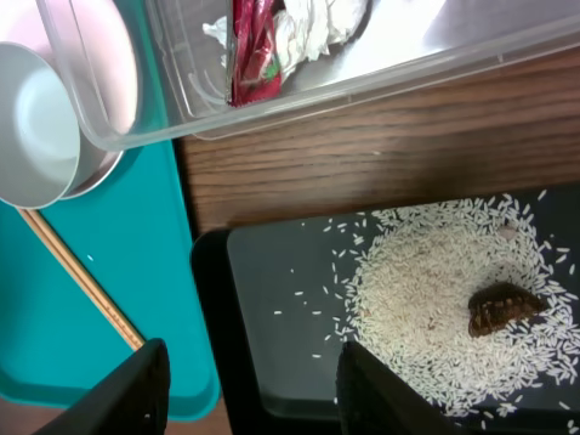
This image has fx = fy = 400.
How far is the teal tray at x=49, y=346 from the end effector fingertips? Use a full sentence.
From the end effector fingertips to the teal tray it is 0.396 m.
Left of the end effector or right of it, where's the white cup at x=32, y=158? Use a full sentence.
For alignment with the white cup, the direction of travel is left.
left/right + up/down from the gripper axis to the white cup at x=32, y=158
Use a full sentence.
To center the white cup at x=32, y=158 on the tool axis, the gripper moves 0.195 m to the left and 0.025 m down.
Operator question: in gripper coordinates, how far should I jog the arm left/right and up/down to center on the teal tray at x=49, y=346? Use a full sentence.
Aligning the claw with the teal tray at x=49, y=346 in the tool frame takes 0.215 m to the left and 0.224 m down.
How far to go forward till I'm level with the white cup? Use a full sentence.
Counting only the direction the gripper points, the white cup is ahead of the jaw tips by 0.262 m.
